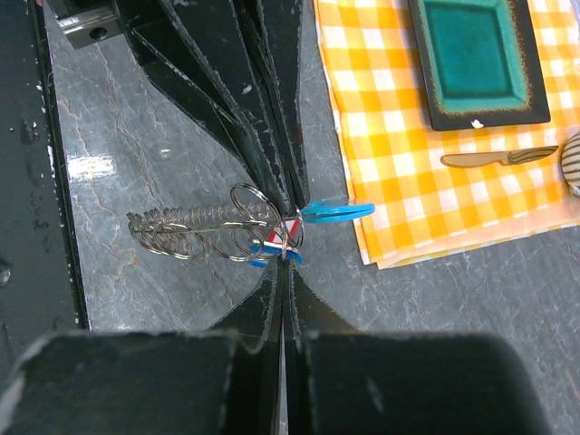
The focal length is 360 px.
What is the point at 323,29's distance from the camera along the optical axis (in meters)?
0.378

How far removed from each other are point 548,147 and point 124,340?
1.959 feet

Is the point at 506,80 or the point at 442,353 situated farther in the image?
the point at 506,80

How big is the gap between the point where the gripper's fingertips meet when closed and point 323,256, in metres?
0.210

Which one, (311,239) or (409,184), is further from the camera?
(409,184)

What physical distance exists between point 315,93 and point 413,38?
156mm

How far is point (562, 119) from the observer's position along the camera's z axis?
50.1cm

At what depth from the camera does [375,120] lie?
38.8 centimetres

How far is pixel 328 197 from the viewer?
0.363 metres

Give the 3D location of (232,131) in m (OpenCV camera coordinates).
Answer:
(-0.020, -0.032, 0.130)

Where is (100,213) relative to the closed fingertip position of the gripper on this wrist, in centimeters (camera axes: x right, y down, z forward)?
(-15.4, -2.5, 14.2)

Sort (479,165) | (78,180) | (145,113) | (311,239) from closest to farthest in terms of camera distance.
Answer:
(78,180)
(145,113)
(311,239)
(479,165)

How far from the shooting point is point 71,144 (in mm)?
289

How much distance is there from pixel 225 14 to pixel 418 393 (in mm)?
88

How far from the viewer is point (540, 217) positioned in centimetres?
46.2

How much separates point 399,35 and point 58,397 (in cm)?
47.3

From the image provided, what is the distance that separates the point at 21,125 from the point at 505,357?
13.67 inches

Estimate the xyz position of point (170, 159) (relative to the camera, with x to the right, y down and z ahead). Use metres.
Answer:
(-0.105, -0.052, 0.315)

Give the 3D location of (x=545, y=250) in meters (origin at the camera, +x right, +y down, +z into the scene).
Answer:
(0.343, 0.043, 0.468)

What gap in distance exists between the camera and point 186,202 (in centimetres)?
31.6

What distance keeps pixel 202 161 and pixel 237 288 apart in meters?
0.120

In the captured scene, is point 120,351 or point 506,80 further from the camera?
point 506,80

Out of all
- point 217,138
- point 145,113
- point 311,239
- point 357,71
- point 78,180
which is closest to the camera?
point 217,138

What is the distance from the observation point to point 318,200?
35.8 cm

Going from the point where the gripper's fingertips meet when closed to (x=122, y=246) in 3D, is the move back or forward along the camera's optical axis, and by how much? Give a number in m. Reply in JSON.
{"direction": "forward", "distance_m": 0.145}

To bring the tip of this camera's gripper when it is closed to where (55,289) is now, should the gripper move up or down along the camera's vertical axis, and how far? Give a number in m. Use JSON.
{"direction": "down", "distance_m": 0.035}

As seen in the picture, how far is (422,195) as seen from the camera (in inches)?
15.81
